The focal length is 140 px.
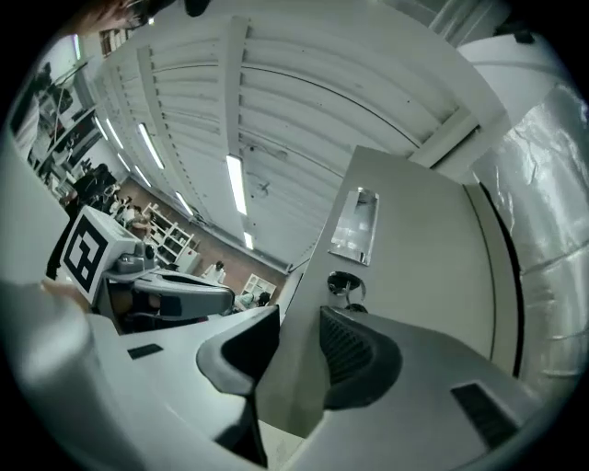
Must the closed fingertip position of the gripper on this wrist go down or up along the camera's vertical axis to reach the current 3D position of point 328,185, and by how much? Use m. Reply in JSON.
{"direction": "up", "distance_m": 0.727}

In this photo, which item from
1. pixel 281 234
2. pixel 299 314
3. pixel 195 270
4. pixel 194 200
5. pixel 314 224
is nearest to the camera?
pixel 299 314

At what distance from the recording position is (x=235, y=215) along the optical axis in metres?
3.855

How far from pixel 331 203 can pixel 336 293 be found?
2032 millimetres

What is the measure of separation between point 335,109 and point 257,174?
1534 millimetres

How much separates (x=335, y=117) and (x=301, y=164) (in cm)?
71.3

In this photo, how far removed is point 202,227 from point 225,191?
11.246 feet

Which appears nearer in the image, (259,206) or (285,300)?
(259,206)

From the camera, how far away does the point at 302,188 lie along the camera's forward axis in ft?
6.579

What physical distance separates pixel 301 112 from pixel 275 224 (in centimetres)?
241.9

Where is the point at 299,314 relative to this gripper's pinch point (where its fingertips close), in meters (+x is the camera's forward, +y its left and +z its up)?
(0.005, -0.011, -0.015)

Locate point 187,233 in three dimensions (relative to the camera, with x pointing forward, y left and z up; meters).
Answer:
(5.082, 4.609, 0.125)

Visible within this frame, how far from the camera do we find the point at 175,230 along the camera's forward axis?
4.822 metres

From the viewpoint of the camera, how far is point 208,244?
5252 millimetres

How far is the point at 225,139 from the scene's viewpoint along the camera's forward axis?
147.3cm

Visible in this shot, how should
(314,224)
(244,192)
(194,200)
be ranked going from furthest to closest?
(194,200) → (314,224) → (244,192)

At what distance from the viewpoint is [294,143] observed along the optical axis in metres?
1.448

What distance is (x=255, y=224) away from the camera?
12.533ft

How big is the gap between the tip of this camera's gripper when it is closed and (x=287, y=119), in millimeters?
1726

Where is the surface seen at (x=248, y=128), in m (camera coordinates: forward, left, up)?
(1.469, 0.590, 1.381)

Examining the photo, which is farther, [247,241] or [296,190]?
[247,241]

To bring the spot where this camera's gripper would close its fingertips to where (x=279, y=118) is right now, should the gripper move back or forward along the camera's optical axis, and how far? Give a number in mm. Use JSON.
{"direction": "forward", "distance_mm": 1140}

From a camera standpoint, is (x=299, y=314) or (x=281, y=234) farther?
(x=281, y=234)

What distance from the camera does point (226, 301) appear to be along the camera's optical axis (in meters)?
0.130

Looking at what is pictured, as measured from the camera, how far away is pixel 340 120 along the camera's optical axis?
3.467 feet

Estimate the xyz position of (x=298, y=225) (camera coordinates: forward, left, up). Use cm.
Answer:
(292.0, -7.4, 21.7)

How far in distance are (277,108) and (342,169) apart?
99.6 centimetres
